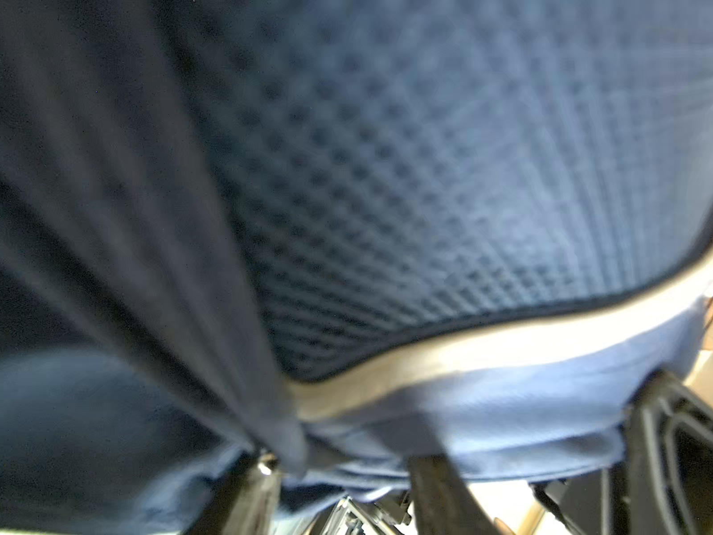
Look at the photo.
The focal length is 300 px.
Distance of the surface at x=224, y=469 relative to the surface at x=254, y=418? [metres] Roughly is fine.
0.04 meters
farther from camera: the surface at x=254, y=418 or the surface at x=488, y=504?
the surface at x=488, y=504
Pick the farther one: the surface at x=476, y=491 or the surface at x=234, y=446.
the surface at x=476, y=491
Estimate depth: the surface at x=224, y=469. [metres] Roughly is fine.
0.10 meters
What's the depth to the surface at x=189, y=514? [metres] Roughly is fine.
0.10 meters
